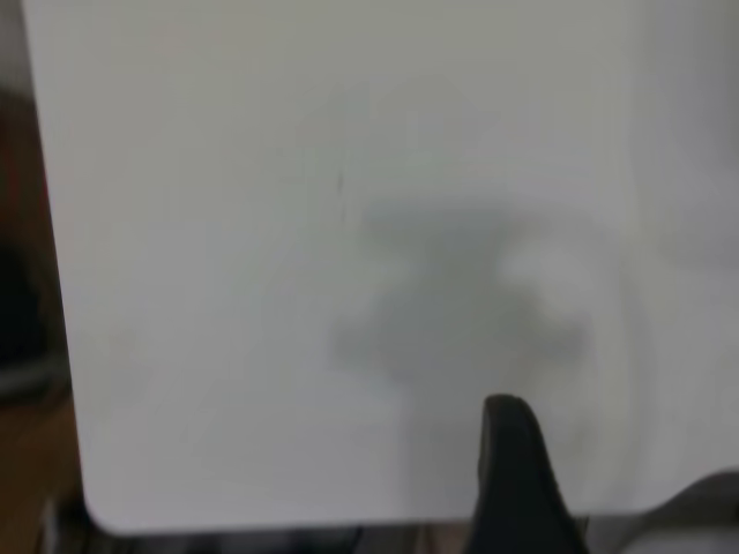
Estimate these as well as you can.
In camera coordinates, the surface at column 318, row 407 has a depth of 49.8 cm.
Seen from the camera, the surface at column 58, row 179 lies at a depth of 51.8 cm.
The camera depth at the surface at column 310, row 126 is 48.1 cm.
In camera coordinates, the surface at column 651, row 216 has a depth of 44.9 cm.
The surface at column 122, row 115 has a depth from the camera of 50.4 cm.
